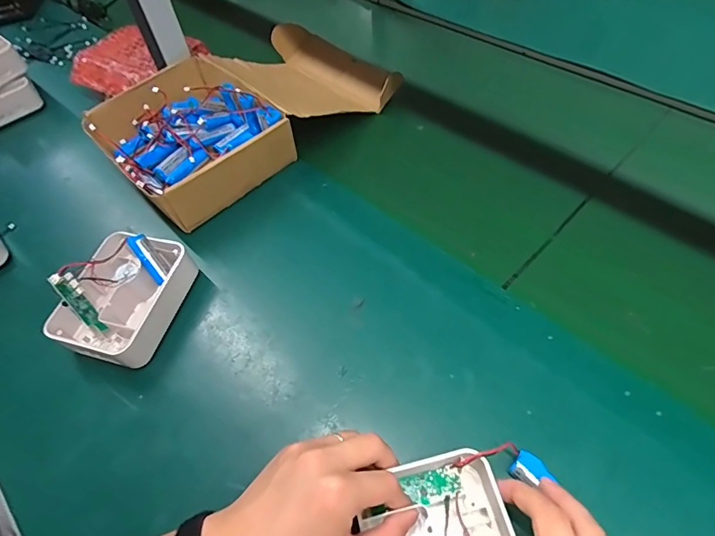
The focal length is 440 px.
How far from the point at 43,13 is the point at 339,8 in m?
0.609

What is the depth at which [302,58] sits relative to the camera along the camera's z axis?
2.368 ft

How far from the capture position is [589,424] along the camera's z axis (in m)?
0.357

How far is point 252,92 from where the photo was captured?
548 millimetres

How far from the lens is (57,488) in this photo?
1.225ft

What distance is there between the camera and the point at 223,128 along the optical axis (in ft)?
1.944

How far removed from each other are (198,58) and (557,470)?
627 millimetres

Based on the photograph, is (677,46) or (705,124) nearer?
(705,124)

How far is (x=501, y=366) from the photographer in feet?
1.285

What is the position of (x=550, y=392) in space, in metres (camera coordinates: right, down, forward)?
(0.163, 0.105, 0.374)

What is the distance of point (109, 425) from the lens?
40.5 cm

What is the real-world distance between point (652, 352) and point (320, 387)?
30.4 cm

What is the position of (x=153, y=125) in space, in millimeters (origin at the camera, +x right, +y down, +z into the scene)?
(-264, -184, 572)

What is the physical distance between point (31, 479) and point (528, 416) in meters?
0.428

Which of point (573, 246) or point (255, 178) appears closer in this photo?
point (573, 246)

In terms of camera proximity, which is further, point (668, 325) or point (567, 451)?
point (668, 325)

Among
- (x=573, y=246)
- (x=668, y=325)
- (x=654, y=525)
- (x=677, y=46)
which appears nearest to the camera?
(x=654, y=525)

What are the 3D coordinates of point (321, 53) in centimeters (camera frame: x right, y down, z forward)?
(-5.9, -35.0, 72.3)

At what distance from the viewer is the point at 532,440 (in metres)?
0.358

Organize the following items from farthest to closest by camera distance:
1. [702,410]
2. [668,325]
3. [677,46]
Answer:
1. [677,46]
2. [668,325]
3. [702,410]

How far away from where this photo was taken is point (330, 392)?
40.0 centimetres

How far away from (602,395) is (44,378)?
532 millimetres

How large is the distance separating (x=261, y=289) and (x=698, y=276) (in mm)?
450
